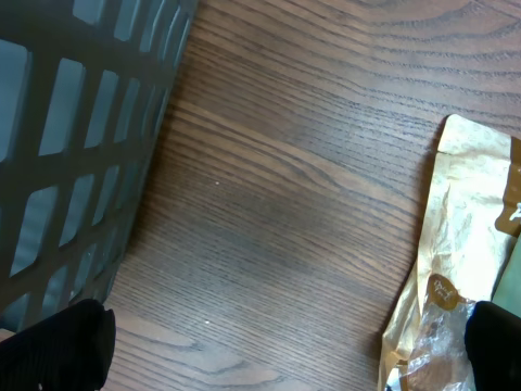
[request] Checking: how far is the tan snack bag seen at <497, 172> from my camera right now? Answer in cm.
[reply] 21.5 cm
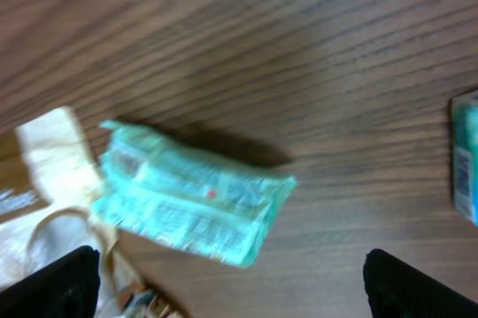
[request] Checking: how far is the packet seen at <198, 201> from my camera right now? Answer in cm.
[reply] 18.4 cm
